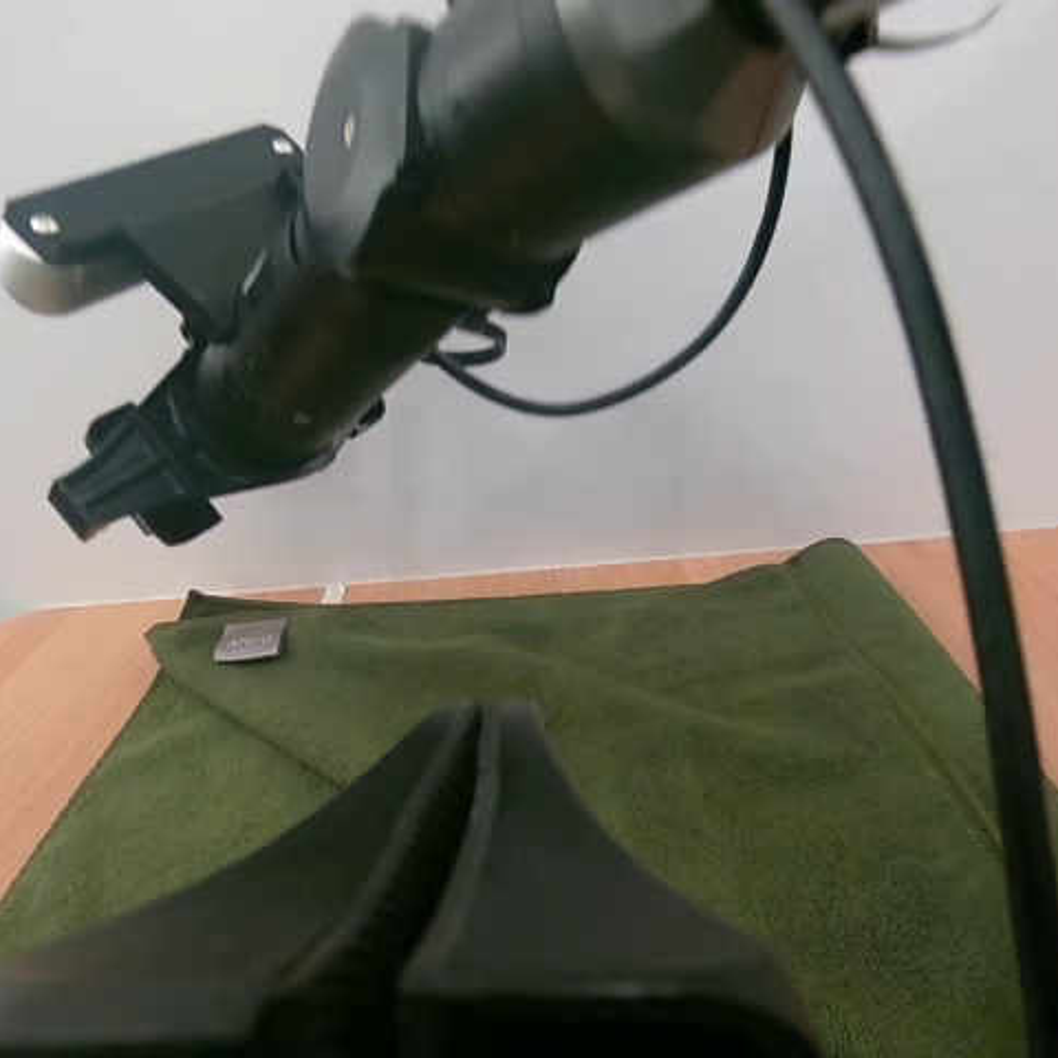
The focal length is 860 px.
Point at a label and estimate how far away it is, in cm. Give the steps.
Position in the image: (250, 640)
Edges: (217, 645), (283, 637)
Apparent size = √((283 - 217)² + (645 - 637)²) = 66 px
Actual size ≈ 3.3 cm
Distance = focal length · actual size / apparent size = 860 · 3.3 / 66 = 43.0 cm
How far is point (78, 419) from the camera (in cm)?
45.6
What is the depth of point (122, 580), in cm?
50.3
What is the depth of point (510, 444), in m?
0.469
